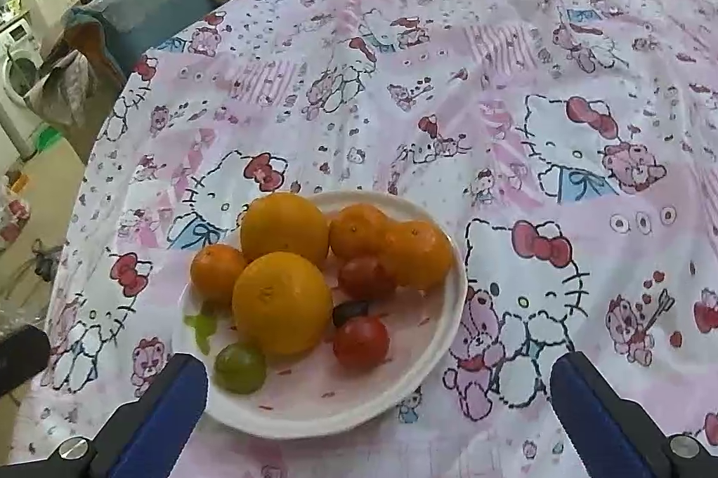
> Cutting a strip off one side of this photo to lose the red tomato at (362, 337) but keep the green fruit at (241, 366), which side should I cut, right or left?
right
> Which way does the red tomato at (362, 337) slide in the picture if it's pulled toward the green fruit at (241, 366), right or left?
left
